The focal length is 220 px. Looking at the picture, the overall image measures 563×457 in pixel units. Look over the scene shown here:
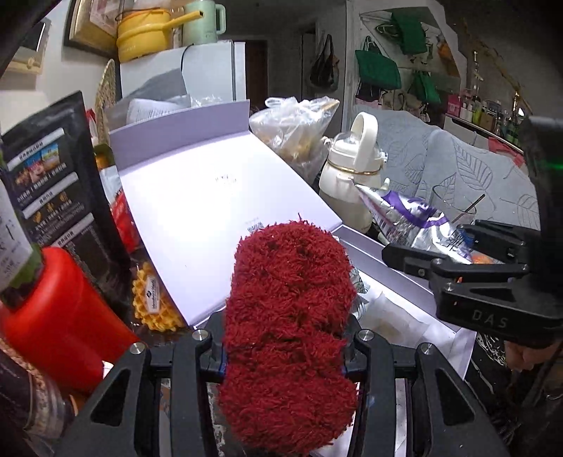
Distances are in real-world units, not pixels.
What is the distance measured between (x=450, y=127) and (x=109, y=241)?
6.233ft

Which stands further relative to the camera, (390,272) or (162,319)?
(390,272)

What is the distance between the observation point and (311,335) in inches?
2.77

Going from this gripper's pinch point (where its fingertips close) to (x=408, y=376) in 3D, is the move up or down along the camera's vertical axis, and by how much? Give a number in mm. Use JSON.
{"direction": "down", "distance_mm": 19}

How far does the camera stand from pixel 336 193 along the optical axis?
0.292 metres

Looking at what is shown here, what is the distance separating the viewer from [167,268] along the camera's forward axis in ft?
0.593

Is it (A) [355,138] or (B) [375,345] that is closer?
(B) [375,345]

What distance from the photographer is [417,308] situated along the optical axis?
23.0 centimetres

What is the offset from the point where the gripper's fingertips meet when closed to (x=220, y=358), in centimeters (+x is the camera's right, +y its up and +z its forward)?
(-2.2, -1.0, -6.2)

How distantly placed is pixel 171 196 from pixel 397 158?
2.409 ft

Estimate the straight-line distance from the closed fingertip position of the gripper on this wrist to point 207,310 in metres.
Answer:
0.082

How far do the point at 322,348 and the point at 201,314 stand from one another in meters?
0.135

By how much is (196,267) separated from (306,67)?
9.999ft

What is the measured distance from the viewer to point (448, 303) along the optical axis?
0.075m

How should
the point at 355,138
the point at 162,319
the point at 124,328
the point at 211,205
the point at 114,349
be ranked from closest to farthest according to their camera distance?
the point at 114,349
the point at 124,328
the point at 162,319
the point at 211,205
the point at 355,138

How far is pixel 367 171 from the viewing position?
268mm

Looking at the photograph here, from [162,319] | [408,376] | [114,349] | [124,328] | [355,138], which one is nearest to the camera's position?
[408,376]

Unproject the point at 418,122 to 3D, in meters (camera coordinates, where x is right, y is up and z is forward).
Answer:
(0.507, 0.424, 0.590)

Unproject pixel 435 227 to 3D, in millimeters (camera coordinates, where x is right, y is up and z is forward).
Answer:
(110, 7, 124)

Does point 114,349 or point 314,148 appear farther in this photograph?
point 314,148

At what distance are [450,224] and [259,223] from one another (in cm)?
18.6

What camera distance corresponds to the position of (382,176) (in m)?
0.294

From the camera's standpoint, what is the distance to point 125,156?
212 millimetres

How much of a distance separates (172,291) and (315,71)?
228.2 centimetres

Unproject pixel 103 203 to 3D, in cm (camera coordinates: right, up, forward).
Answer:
(-19.5, 3.8, 17.6)

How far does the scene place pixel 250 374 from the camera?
0.062 m

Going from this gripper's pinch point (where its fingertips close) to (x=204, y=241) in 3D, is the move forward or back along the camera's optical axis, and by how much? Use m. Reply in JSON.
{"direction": "forward", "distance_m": 0.076}
